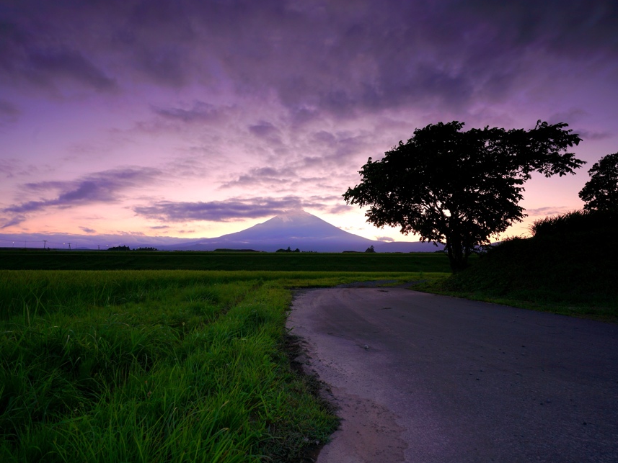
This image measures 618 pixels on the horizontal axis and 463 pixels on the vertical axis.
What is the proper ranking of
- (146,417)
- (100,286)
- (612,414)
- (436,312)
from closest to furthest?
1. (146,417)
2. (612,414)
3. (436,312)
4. (100,286)

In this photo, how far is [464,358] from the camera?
4470 mm

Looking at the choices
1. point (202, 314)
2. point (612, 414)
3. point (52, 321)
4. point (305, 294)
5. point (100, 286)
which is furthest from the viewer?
point (305, 294)

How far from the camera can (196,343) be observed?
4.12 meters

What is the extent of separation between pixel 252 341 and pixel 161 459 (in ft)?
8.73

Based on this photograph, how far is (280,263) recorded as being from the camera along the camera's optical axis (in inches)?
1870

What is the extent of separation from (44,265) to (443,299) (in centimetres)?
5545

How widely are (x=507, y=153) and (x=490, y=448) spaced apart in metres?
15.6

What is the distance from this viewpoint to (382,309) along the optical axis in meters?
8.82

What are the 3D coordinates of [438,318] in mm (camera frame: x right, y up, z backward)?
(3086, -2134, -7385)

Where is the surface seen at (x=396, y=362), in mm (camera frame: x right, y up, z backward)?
(1244, -1895, -4337)

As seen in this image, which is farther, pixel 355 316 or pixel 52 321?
pixel 355 316

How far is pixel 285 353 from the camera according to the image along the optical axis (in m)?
4.52

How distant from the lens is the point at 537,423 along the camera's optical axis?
107 inches

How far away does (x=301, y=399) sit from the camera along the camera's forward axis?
2.99 m

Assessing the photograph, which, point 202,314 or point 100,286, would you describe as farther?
point 100,286

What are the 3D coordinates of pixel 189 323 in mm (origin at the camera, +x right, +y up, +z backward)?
(-2316, -1798, -5619)

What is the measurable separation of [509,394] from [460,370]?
709 millimetres

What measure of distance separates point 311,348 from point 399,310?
4421 mm

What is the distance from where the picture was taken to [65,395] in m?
2.74

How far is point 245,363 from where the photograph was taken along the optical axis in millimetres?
3509

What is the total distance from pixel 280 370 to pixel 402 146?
45.4ft

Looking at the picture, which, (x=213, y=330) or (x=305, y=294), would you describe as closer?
(x=213, y=330)
